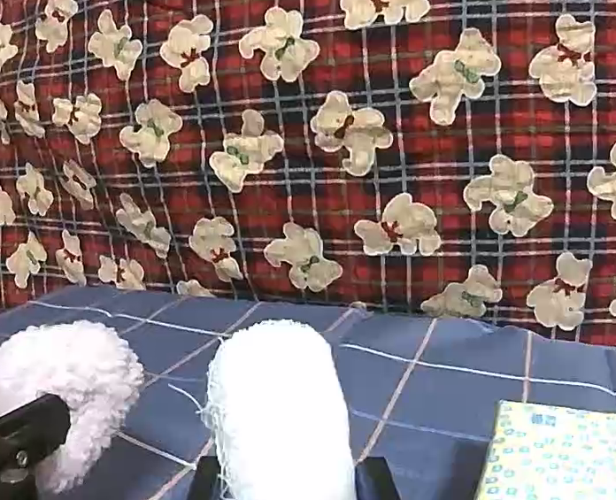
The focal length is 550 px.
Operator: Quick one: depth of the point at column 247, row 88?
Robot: 48.6 cm
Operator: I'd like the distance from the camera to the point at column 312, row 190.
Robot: 49.7 cm
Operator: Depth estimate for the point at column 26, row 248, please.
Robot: 68.9 cm
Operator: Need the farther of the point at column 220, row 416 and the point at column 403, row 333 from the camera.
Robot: The point at column 403, row 333
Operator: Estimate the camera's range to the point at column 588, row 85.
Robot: 39.3 cm
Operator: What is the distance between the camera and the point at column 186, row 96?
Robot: 51.0 cm
